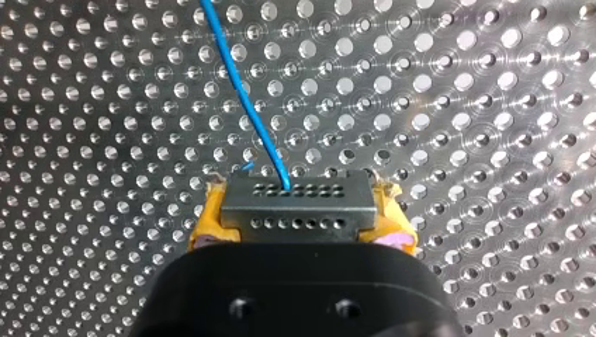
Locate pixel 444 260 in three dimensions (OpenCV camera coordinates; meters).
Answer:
(0.087, 0.052, 0.249)

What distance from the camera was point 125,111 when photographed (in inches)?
10.68

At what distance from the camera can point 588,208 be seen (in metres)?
0.218

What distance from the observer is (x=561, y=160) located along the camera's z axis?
214 millimetres

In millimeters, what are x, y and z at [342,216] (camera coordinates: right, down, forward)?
(13, 12, 117)

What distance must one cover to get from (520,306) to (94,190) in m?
0.288

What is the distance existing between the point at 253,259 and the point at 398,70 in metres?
0.164

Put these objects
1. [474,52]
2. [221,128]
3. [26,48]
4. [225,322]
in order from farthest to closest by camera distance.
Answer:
[26,48] > [221,128] > [474,52] > [225,322]

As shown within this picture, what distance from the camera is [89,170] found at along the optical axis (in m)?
0.296

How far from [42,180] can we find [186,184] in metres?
0.118

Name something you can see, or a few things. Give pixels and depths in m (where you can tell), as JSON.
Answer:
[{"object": "dark grey connector", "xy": [295, 202], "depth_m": 0.119}, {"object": "blue cable", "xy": [246, 98]}]

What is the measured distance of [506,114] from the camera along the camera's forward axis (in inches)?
8.38

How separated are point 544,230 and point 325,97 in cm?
13.9

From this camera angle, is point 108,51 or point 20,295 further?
point 20,295

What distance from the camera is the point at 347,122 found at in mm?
236

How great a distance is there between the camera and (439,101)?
222mm

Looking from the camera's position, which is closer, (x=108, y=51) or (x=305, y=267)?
(x=305, y=267)

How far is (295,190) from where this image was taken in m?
0.125
